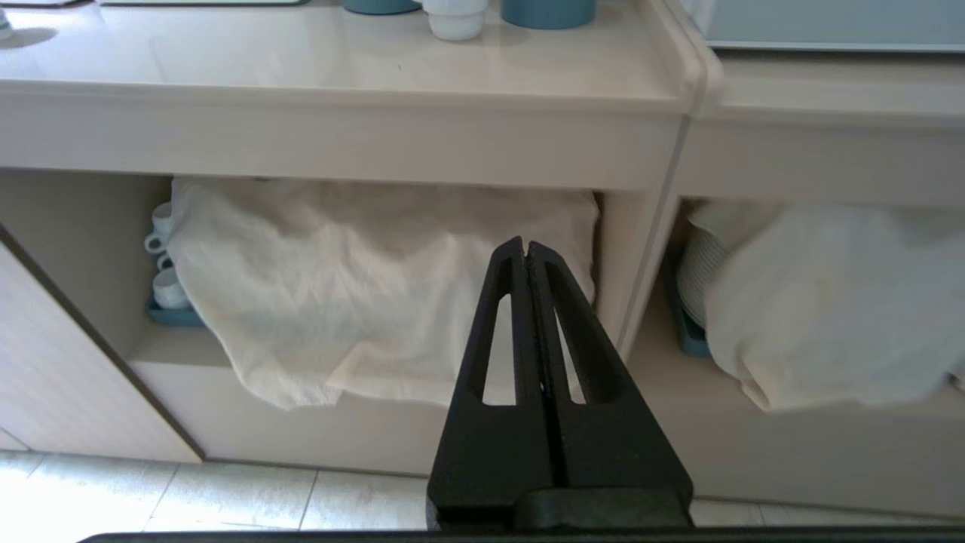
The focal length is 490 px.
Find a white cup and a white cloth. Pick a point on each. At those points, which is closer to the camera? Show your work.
White cup: pixel (169, 291), depth ≈ 86.0 cm
White cloth: pixel (333, 268), depth ≈ 77.6 cm
Compare the depths: 77.6 < 86.0
Answer: white cloth
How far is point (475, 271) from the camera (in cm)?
73.2
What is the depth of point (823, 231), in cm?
65.8
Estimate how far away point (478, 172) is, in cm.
51.5
